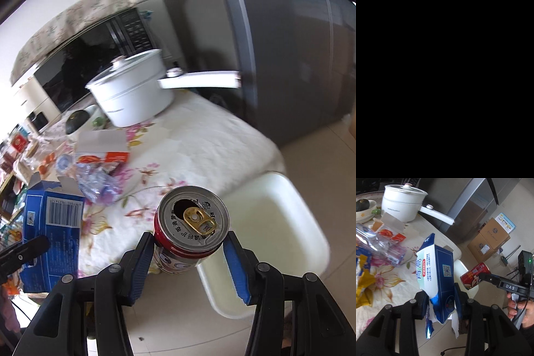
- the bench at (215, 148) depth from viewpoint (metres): 0.32
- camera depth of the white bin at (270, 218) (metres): 0.36
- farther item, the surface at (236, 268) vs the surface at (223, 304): surface at (223, 304)
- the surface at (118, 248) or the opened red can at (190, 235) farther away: surface at (118, 248)
